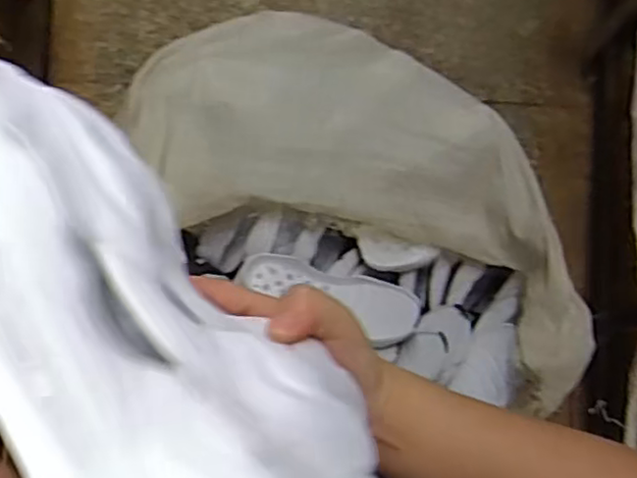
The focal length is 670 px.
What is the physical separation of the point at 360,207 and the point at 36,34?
0.704 metres

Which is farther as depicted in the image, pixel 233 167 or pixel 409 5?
pixel 409 5

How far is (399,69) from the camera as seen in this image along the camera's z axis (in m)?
1.015

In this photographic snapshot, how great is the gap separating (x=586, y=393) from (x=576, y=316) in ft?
1.596

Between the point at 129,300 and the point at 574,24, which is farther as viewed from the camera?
the point at 574,24

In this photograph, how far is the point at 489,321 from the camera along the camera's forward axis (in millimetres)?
1046

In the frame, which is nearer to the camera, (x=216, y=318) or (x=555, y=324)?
(x=216, y=318)

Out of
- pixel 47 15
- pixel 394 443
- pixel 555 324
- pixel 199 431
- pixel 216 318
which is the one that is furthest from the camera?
pixel 47 15

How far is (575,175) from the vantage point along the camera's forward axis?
1.295 meters

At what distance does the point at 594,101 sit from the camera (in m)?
1.280

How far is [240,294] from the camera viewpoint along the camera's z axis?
0.360 meters

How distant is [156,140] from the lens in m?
1.025

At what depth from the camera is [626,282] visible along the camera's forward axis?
3.621 feet

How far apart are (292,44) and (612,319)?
0.716 metres

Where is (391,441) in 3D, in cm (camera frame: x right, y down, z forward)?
(3.9, 11.0, 35.6)

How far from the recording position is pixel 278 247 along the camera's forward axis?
1072 millimetres

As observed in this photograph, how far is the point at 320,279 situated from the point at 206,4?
0.676 meters

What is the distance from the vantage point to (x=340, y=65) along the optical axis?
3.367 ft

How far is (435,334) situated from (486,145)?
0.277 meters

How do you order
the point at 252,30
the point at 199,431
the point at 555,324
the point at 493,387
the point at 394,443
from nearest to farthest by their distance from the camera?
the point at 199,431 < the point at 394,443 < the point at 555,324 < the point at 493,387 < the point at 252,30

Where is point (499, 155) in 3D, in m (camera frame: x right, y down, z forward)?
(0.248, -0.113, 0.928)

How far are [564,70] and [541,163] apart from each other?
186 mm

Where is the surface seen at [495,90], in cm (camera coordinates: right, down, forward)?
(36.1, -29.9, 138.9)
